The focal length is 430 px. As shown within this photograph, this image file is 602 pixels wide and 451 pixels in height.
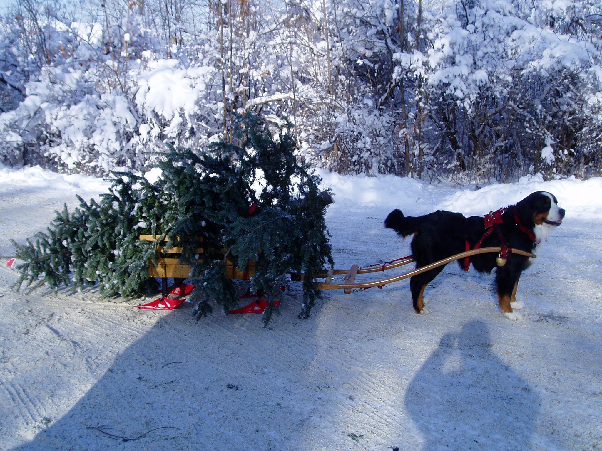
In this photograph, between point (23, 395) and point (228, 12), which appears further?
point (228, 12)

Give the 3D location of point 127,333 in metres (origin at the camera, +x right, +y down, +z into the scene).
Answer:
(-1.55, 0.97, 3.86)

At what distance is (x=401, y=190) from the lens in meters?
9.91

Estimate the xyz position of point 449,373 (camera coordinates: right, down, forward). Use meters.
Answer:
(1.13, 1.13, 3.29)

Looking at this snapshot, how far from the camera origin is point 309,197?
4.16 m

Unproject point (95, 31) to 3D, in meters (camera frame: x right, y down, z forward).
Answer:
(-7.65, -7.21, 16.05)

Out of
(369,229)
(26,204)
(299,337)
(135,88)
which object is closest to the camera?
(299,337)

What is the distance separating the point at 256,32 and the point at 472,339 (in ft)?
40.2

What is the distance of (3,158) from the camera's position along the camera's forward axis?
14.6 metres

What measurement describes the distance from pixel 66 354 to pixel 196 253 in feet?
4.34

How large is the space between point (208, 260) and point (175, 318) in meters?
0.70

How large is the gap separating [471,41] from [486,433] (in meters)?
10.7

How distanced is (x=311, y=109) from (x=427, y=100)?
335 cm

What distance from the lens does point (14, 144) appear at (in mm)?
14250

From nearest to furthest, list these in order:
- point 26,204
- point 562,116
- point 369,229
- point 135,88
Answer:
point 369,229
point 26,204
point 562,116
point 135,88

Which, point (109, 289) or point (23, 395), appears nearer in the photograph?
point (23, 395)

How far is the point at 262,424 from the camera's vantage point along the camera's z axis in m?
2.73

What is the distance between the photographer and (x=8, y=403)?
9.41ft

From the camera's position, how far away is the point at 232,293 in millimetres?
4082

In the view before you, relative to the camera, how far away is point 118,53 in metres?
15.0

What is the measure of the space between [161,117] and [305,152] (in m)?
4.60

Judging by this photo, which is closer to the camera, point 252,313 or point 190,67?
point 252,313

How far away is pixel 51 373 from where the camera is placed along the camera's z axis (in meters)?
3.23
